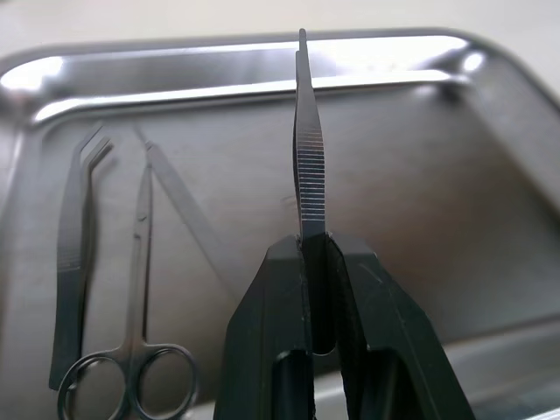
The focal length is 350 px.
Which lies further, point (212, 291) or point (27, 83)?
point (27, 83)

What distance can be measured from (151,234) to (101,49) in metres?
0.094

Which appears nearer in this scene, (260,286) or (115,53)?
(260,286)

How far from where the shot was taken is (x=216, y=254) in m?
0.143

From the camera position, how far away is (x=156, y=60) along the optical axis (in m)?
0.170

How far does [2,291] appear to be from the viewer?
126mm

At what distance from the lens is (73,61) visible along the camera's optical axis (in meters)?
0.159

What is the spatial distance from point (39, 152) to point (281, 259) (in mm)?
144

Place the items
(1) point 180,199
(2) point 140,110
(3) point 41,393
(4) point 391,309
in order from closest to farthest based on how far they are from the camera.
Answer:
(4) point 391,309
(3) point 41,393
(1) point 180,199
(2) point 140,110

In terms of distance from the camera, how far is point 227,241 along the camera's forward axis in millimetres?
147

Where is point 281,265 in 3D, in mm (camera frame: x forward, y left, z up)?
(77, 0, -13)

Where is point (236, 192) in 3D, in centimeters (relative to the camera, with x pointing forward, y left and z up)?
(16.0, 2.0, 0.7)

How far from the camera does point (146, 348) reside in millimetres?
119

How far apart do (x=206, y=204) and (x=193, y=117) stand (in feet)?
0.181

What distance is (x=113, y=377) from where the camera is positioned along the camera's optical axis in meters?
0.114

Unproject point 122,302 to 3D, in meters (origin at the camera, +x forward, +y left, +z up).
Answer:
(0.127, 0.059, -0.035)

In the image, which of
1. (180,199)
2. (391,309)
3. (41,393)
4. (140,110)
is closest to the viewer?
(391,309)

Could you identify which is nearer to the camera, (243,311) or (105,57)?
(243,311)

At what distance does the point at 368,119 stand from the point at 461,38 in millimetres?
77

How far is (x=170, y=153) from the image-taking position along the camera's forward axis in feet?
0.552

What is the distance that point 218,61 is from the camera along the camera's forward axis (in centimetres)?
17.9

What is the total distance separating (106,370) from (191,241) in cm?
5.5
